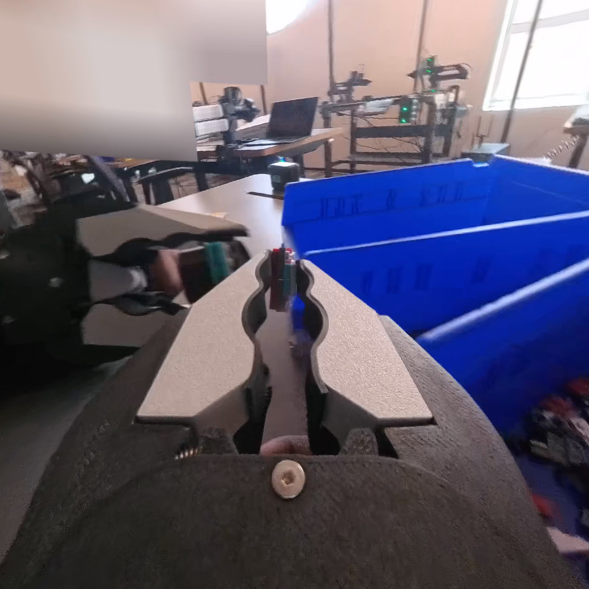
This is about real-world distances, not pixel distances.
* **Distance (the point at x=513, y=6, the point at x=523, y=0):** 0.07 meters
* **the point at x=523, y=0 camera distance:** 2.51 meters
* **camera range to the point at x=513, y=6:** 2.56 meters
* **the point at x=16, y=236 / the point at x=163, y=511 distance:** 0.20 meters
